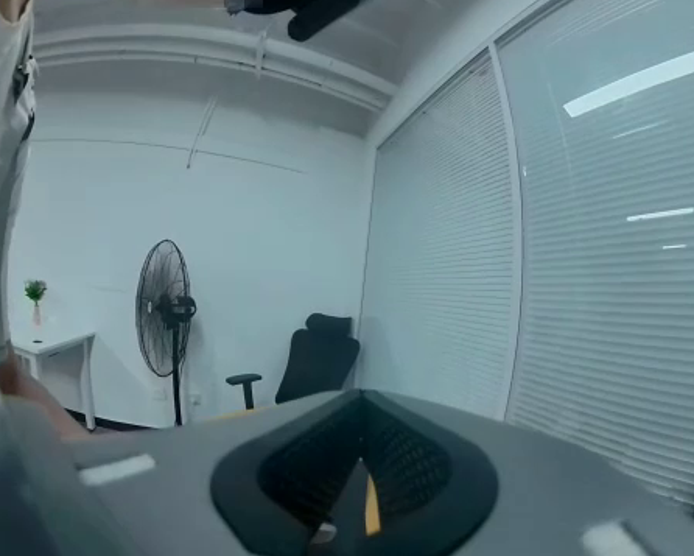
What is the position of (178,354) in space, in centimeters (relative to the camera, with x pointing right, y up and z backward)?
(-103.6, -46.4, -124.2)

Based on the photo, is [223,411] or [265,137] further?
[265,137]

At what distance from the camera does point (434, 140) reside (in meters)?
1.047

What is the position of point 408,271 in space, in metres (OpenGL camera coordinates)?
(0.311, 0.032, -1.158)

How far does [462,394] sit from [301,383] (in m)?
1.087

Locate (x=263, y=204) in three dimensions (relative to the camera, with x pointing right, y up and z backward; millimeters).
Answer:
(-620, 539, -1655)

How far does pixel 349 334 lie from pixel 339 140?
1.601 m

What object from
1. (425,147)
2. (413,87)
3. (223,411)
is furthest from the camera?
(223,411)

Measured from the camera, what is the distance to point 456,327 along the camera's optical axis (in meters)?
0.822

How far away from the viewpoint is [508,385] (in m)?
0.564

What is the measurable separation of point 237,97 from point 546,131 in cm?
213.1

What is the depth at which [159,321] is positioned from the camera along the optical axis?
1.284 metres

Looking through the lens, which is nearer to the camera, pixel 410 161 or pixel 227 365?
pixel 410 161

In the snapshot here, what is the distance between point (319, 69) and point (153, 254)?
1705mm

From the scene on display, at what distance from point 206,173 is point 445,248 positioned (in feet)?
5.548

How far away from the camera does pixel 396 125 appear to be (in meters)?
1.368

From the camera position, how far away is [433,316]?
94.9 centimetres

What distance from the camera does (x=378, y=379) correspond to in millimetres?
1283

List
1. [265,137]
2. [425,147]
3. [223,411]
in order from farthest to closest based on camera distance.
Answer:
[265,137], [223,411], [425,147]

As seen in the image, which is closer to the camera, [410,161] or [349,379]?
[410,161]

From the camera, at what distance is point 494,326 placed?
2.201 feet

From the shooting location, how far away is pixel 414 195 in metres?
1.173

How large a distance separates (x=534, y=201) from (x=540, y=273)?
219 millimetres
